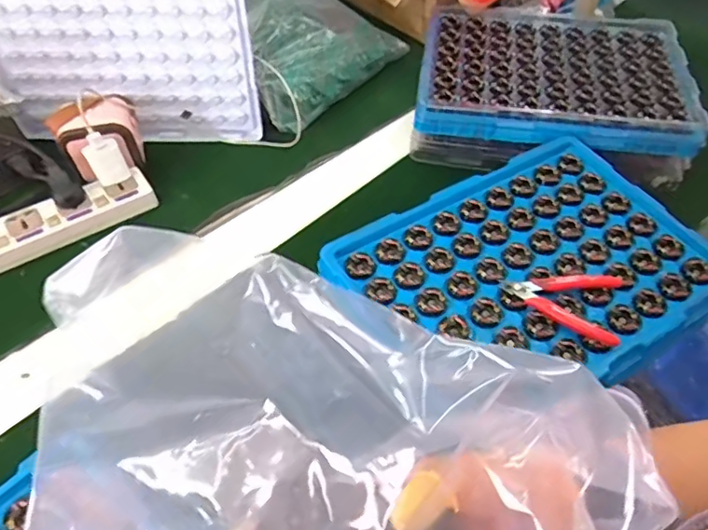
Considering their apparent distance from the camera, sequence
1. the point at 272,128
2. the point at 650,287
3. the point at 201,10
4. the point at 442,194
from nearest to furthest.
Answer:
the point at 650,287 → the point at 442,194 → the point at 201,10 → the point at 272,128

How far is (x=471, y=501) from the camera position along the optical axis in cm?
29.4

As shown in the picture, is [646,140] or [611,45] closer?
[646,140]

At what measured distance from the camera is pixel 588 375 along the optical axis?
0.844 ft

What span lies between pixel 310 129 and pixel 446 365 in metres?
0.607

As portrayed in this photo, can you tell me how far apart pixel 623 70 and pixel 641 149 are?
0.135 meters

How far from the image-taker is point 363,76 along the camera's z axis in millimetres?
839

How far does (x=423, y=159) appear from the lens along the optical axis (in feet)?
2.520

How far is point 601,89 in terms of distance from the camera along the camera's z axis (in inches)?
28.04

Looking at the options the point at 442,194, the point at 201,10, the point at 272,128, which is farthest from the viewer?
the point at 272,128

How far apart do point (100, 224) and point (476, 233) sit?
44.5cm

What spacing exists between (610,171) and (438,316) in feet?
0.959

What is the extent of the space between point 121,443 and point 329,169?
21.49 inches

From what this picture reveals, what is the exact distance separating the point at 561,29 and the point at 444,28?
0.173m

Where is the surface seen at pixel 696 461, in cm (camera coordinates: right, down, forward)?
(22.0, 12.6, 33.1)

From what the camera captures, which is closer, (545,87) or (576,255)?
(576,255)

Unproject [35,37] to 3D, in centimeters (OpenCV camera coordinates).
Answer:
(-40.1, -28.8, 74.1)

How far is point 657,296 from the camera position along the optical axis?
1.788ft

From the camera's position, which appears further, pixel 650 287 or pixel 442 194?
pixel 442 194

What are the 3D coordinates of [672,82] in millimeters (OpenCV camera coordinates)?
(431, -247, 718)

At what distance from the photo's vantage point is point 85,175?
0.716 metres

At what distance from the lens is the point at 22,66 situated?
0.761 metres

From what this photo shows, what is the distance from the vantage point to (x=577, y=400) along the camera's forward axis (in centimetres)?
26.2
